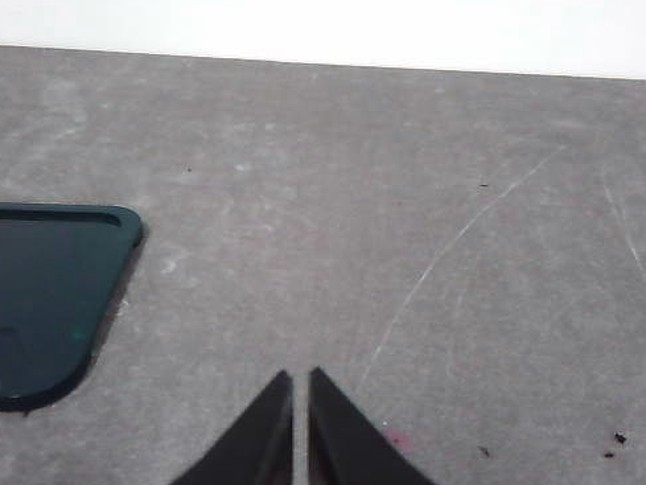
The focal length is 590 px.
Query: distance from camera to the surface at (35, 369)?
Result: 10.5 in
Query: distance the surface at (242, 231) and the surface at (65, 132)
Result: 8.3 in
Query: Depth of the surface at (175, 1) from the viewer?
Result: 25.6 in
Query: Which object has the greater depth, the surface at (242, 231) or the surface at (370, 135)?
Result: the surface at (370, 135)
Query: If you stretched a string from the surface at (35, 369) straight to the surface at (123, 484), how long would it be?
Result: 3.0 in
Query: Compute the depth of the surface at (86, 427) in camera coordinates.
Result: 9.8 in
